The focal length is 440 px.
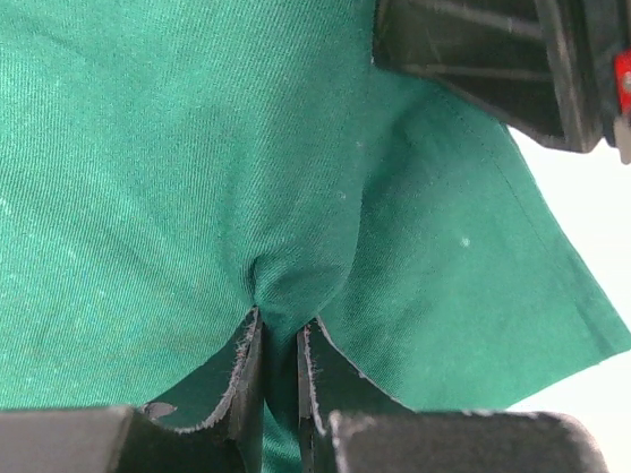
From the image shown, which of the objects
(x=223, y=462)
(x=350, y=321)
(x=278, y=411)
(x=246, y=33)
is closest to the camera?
(x=223, y=462)

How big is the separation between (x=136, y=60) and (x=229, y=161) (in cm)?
3.6

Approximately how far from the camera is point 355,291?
0.492 feet

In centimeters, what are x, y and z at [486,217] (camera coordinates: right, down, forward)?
(6.0, -0.7, 15.5)

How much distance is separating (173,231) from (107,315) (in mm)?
37

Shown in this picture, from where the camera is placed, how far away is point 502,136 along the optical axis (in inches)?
5.78

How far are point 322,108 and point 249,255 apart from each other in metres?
0.042

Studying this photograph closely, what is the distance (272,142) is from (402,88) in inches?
2.02

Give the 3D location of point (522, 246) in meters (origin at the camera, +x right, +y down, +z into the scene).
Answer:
(0.075, 0.003, 0.160)

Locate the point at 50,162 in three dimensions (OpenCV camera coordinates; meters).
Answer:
(-0.075, -0.021, 0.124)

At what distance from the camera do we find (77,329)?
5.43 inches

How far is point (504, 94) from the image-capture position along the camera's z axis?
0.092m

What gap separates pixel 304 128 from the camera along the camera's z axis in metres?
0.108

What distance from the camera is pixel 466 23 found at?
88 millimetres

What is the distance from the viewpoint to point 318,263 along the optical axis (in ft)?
0.385

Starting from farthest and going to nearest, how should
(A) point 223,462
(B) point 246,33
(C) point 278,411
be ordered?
1. (C) point 278,411
2. (B) point 246,33
3. (A) point 223,462

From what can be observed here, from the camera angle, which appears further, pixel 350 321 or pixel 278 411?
pixel 350 321

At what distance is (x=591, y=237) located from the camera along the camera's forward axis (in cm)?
16.5

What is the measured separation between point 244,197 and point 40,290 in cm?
7.4

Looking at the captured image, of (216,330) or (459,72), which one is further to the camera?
(216,330)

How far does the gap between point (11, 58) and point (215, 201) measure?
68mm

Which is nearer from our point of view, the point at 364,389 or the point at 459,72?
the point at 364,389

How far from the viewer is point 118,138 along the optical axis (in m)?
0.122
